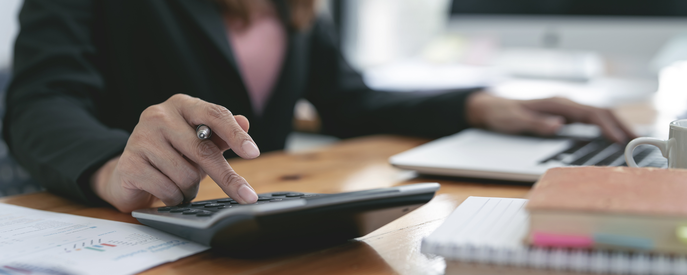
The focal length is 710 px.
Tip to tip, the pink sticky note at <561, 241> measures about 37 millimeters.
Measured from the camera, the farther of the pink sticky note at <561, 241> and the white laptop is the white laptop.
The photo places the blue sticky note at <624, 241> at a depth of 421 millimeters.
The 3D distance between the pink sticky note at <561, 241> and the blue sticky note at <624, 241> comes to 36 millimeters.
